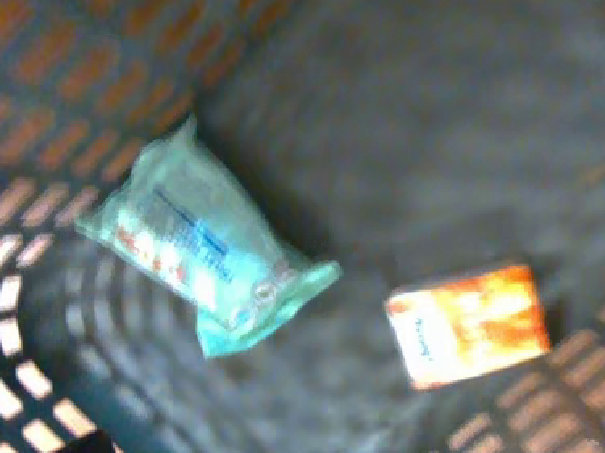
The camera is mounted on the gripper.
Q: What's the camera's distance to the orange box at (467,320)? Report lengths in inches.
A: About 11.0 inches.
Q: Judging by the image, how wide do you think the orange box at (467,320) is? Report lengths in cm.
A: I'd estimate 5.5 centimeters.
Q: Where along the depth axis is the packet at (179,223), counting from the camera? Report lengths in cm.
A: 25.8 centimeters, roughly.
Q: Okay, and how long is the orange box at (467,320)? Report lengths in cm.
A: I'd guess 7.8 centimeters.
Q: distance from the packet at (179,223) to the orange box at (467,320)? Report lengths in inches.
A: That's roughly 6.1 inches.
